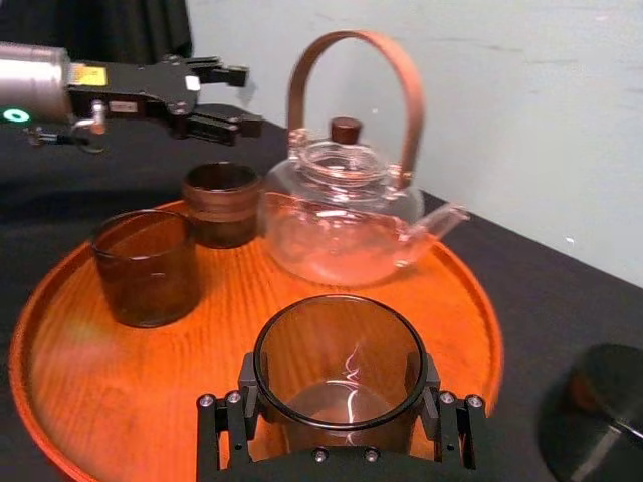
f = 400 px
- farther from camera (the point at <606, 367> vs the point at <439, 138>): point at <439, 138>
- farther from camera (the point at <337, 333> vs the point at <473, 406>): point at <337, 333>
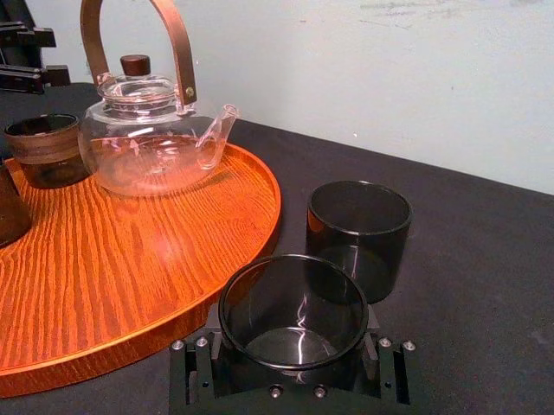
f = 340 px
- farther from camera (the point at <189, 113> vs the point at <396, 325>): point at <189, 113>
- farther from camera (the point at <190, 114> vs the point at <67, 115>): point at <67, 115>
